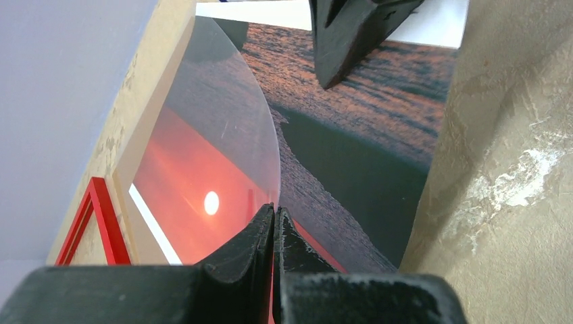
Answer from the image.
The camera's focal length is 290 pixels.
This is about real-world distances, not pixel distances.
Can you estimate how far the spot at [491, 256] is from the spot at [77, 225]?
~65.8cm
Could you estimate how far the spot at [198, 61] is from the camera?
~38.0cm
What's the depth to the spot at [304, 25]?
~25.3cm
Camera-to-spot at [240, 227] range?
~26.9cm
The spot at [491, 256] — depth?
~15.0cm
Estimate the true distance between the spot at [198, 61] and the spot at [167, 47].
~12.6cm
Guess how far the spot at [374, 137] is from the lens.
~19.6cm
